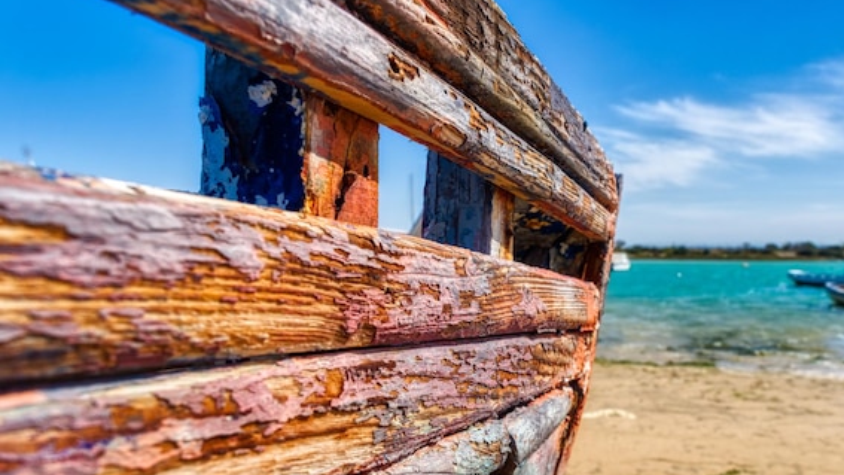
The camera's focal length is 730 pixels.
Prompt: what is distance of the spot at (20,253) to the camera
Response: 62.3 centimeters.

Prompt: The spot at (98,244) vs the wooden plank at (341,164): is the first one farther from the camera? Write 1 for yes and 0 for no.
Response: 0

Prompt: From this vantage point, how far off is the spot at (319,384)?
Response: 87.0 centimeters.

Prompt: Guess how far the spot at (176,274) is from the lens.
Response: 71.9 centimeters.

Prompt: Measure how far the wooden plank at (341,164) and the spot at (319,384) are from each other.
Response: 30.9 centimeters.

Prompt: In the actual world, the spot at (20,253) is how far from the spot at (98,244)?
Response: 6.4 centimeters.

